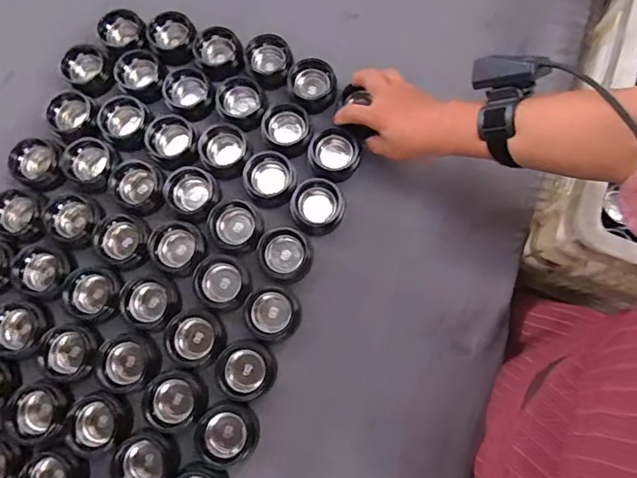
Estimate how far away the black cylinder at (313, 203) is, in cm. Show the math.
Edges: (318, 178), (318, 235)
True size ≈ 7.2 cm
Size in pixels = 235 − 178 = 57 px
Focal length ≈ 480 px
Depth = focal length × true size / size in pixels = 480 × 7.2 / 57 = 60.6 cm
